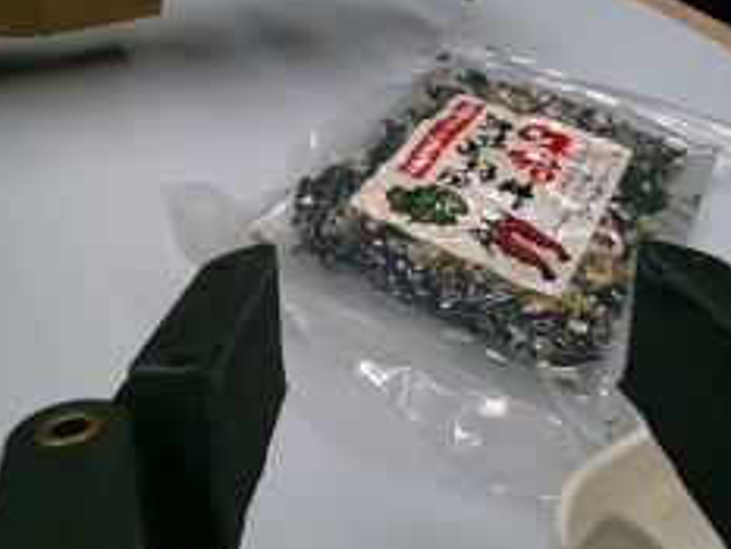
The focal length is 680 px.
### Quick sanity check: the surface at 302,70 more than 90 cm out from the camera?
No.

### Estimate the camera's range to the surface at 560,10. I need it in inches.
19 in or so.

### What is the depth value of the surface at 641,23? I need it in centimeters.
Close to 48 cm.

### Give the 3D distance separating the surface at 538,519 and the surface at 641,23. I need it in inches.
Estimated: 15 in.

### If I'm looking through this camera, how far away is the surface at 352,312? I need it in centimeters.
I'd say 28 cm.

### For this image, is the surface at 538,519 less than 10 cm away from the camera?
No.

